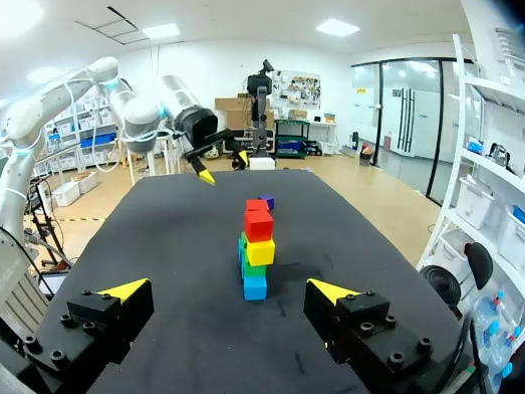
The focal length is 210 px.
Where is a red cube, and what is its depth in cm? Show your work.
Location: (260, 224)
Edge pixels: (259, 210), (259, 241)
Size in pixels = 241 - 210 = 31 px
Physical size ≈ 4.0 cm
Depth = focal length · physical size / size in pixels = 210 · 4.0 / 31 = 27.1 cm
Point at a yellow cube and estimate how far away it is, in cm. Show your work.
Location: (260, 252)
Edge pixels: (247, 255), (275, 251)
Size in pixels = √((275 - 247)² + (255 - 251)²) = 28 px
Physical size ≈ 3.6 cm
Depth = focal length · physical size / size in pixels = 210 · 3.6 / 28 = 27.0 cm
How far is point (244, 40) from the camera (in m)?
3.35
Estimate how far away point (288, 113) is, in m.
4.17
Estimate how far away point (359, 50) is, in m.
3.14
